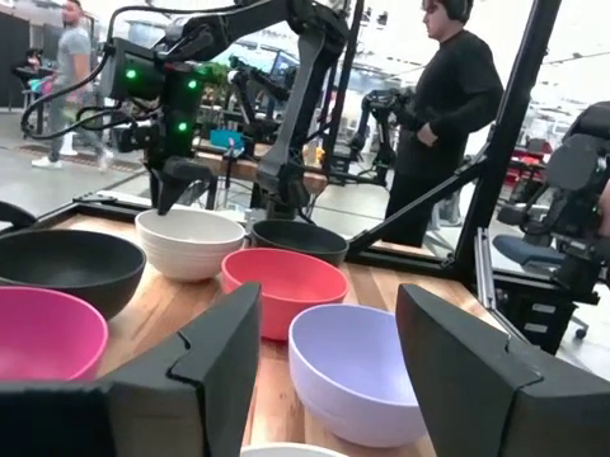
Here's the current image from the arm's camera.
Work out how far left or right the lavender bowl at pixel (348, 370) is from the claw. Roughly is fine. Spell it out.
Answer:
Right: thirty-seven millimetres.
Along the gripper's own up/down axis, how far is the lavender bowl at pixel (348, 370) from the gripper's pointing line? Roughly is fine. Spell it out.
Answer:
Down: two hundred five millimetres.
